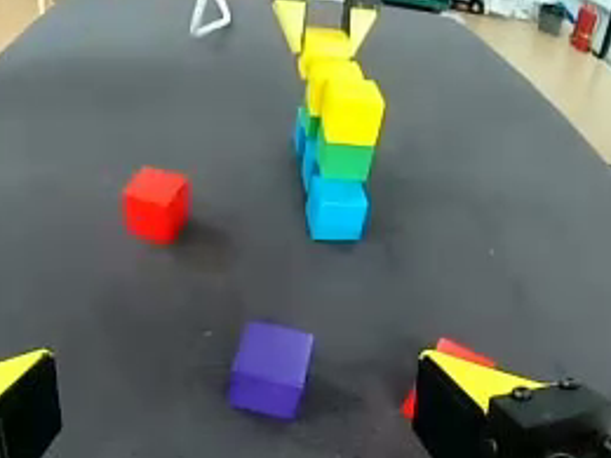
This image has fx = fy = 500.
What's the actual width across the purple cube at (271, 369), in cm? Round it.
3 cm
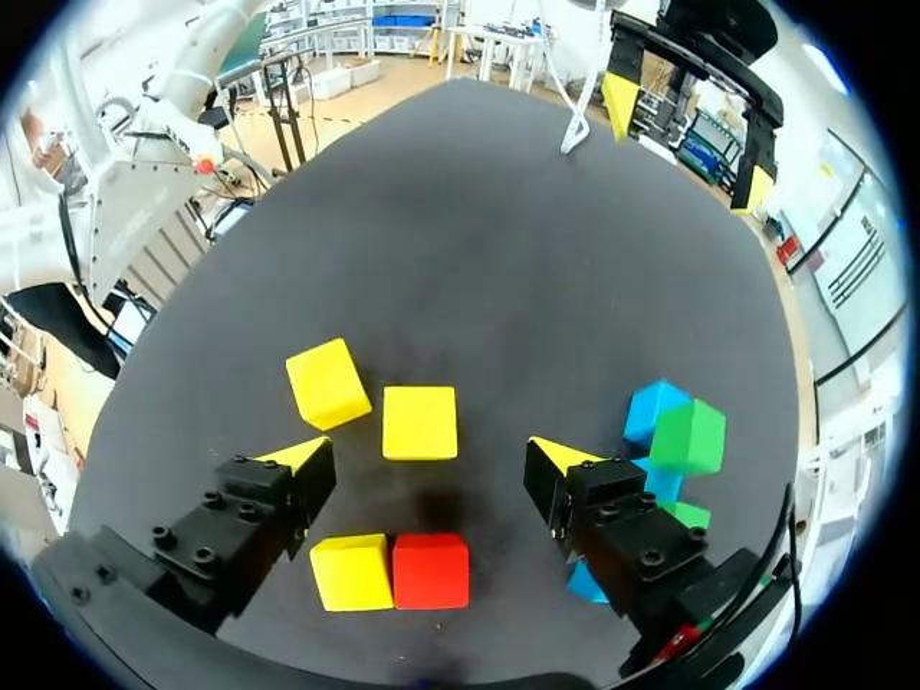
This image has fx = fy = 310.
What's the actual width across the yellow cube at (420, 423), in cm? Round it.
3 cm
